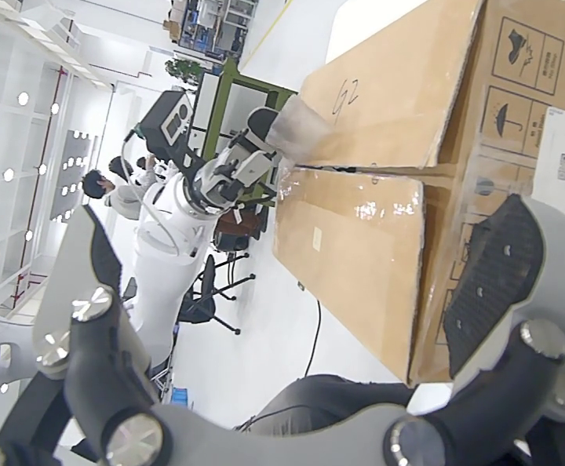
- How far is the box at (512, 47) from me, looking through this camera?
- 0.183 meters.
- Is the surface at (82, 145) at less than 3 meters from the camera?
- No.
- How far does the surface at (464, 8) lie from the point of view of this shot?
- 0.194 meters.
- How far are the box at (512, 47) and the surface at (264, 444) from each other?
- 0.220 meters.
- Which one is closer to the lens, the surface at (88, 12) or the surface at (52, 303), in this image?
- The surface at (52, 303).
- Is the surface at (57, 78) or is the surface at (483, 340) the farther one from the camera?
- The surface at (57, 78).
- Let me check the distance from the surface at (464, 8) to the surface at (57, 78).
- 7.791 meters.
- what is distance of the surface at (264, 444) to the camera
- 0.064 meters.
